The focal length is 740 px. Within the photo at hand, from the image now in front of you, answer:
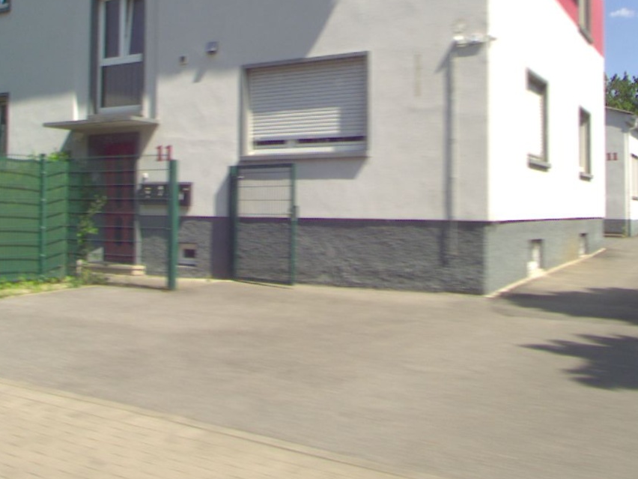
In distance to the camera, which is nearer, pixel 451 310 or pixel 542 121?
pixel 451 310

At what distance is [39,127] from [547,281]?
31.1ft

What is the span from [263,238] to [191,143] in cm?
205

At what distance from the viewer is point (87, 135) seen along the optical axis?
42.9 ft

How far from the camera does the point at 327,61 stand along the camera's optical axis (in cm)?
1080

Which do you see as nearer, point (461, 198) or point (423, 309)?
point (423, 309)

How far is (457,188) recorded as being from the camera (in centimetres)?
983

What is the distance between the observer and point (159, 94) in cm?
1219

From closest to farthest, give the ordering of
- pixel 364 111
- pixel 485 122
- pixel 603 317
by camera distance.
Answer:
pixel 603 317 → pixel 485 122 → pixel 364 111

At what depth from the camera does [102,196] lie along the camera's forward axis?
13209 millimetres

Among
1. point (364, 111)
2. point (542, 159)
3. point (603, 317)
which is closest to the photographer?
point (603, 317)

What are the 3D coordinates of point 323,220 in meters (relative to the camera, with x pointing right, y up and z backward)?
(0.05, 0.28, -10.87)

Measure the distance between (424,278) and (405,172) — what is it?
1.42 m

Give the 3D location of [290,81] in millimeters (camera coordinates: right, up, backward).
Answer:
(-428, 2337, -11150)

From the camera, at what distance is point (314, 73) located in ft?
35.9

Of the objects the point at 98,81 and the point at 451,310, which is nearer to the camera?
the point at 451,310

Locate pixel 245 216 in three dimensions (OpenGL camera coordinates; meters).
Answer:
(-1.14, 0.35, -11.43)

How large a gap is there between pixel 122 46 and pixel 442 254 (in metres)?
6.89

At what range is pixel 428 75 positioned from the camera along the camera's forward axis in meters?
9.98

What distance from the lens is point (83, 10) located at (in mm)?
13104

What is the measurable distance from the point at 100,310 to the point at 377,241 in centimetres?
395

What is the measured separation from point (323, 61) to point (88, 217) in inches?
207

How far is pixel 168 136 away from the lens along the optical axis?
39.9 feet
